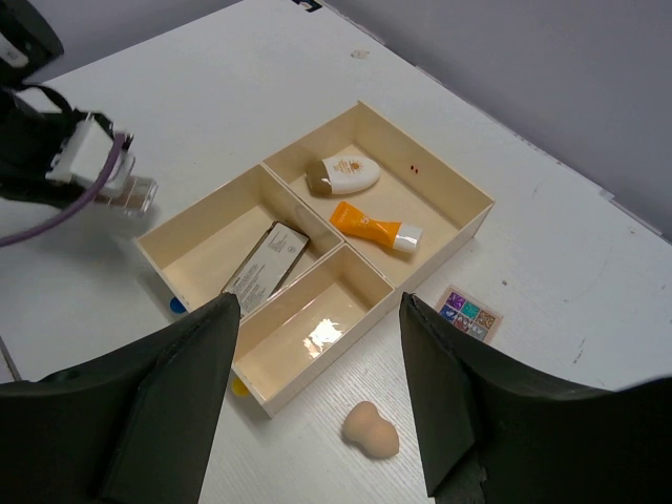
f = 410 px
Input: Robot, how far are your fingertips from the multicolour square palette? Use centimeters.
Output: 36 cm
Input: remaining fingertip advance to the wooden tray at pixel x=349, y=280? Use centimeters.
Output: 20 cm
Input: is the gripper right of the wooden tray
Output: no
